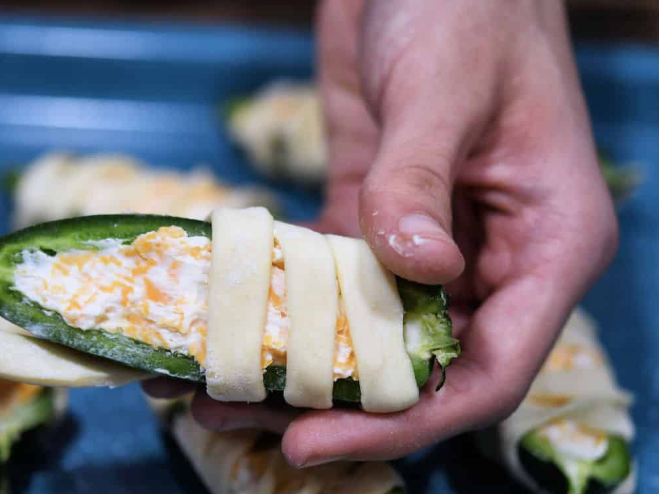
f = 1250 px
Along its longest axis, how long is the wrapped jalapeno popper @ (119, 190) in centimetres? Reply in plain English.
Along its longest axis, the wrapped jalapeno popper @ (119, 190) measures 7 centimeters.
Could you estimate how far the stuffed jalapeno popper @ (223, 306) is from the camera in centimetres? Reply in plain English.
From where the picture was taken, the stuffed jalapeno popper @ (223, 306) is about 21 centimeters away.
